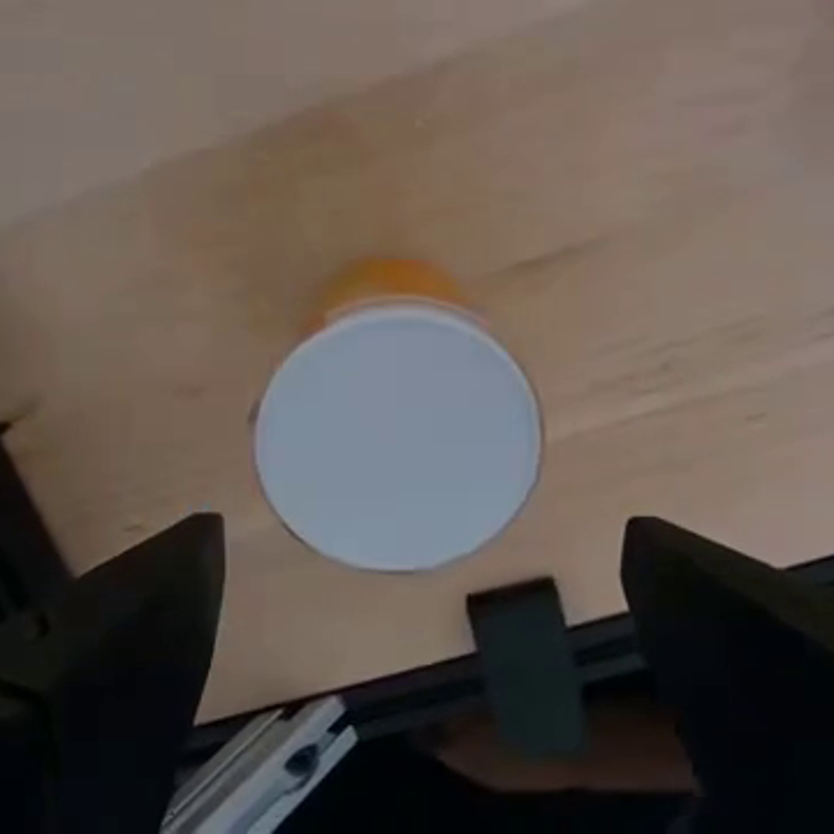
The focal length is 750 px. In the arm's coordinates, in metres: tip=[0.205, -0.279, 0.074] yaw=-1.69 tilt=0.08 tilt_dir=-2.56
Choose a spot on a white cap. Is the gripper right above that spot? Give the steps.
White cap: pixel (397, 418)
Spot straight below the gripper: (427, 528)
Error right in the image ≈ -0.004 m
Error up in the image ≈ 0.018 m
Image right, in the arm's axes = (cos(yaw), sin(yaw)) = (cos(-1.69), sin(-1.69)) = (-0.119, -0.993)
Image up, in the arm's axes = (-sin(yaw), cos(yaw)) = (0.993, -0.119)
Move = error right × image right + error up × image up = -0.004 × (-0.119, -0.993) + 0.018 × (0.993, -0.119) = (0.018, 0.002) m
Goal = tip + move = (0.205, -0.279) + (0.018, 0.002) = (0.223, -0.277) m
Distance to move = √(0.018² + 0.002²) = 0.018 m
Lined up (within 0.02 m)? 0.018 < 0.02, so yes
